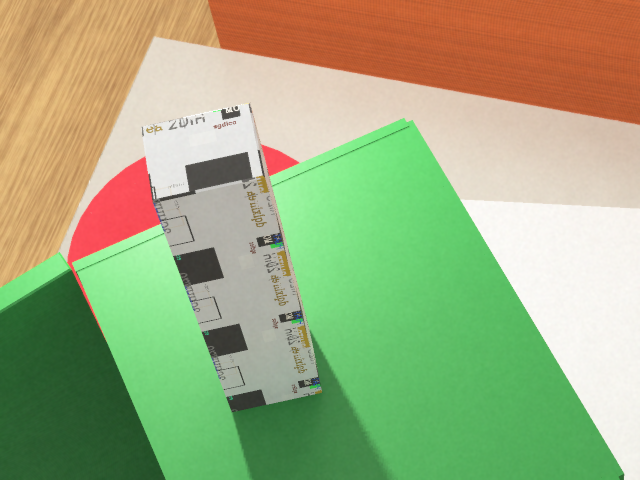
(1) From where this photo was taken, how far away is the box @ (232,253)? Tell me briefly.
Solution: The depth is 72 centimeters.
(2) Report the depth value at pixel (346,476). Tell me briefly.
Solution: It's about 82 centimeters away.
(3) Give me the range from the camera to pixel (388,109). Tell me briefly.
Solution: I'd estimate 132 centimeters.
